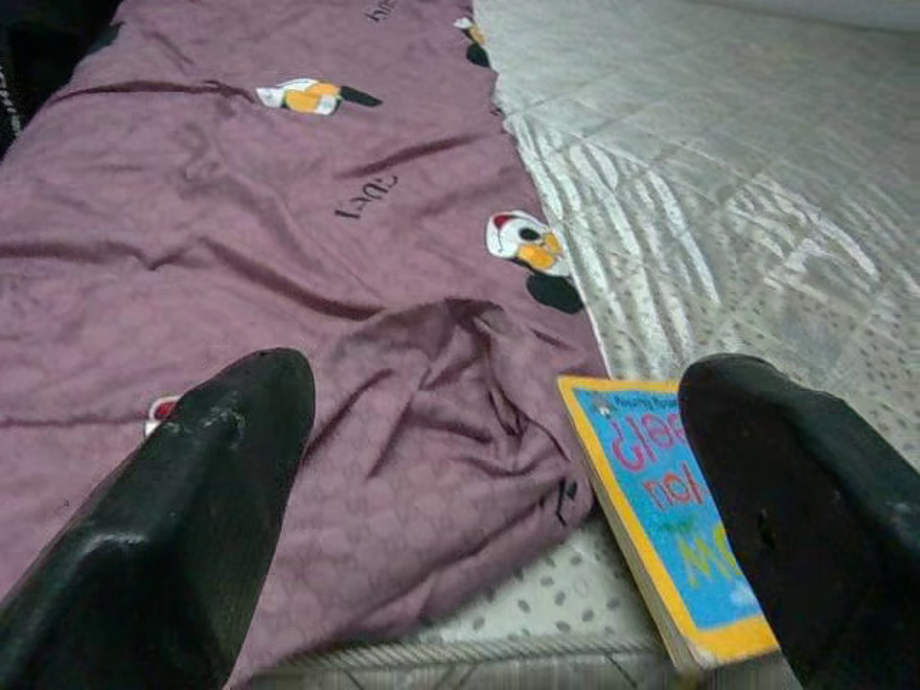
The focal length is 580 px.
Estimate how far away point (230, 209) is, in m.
0.479
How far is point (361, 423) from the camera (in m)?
0.329
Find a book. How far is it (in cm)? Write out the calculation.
Position in the image: (676, 538)
Endpoints: (614, 382), (724, 663)
Apparent size = sqrt((724 - 614)^2 + (663 - 382)^2) = 302 px
Physical size ≈ 18.4 cm
Depth = focal length * physical size / apparent size = 580 * 18.4 / 302 = 35.3 cm
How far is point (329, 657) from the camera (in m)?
0.282
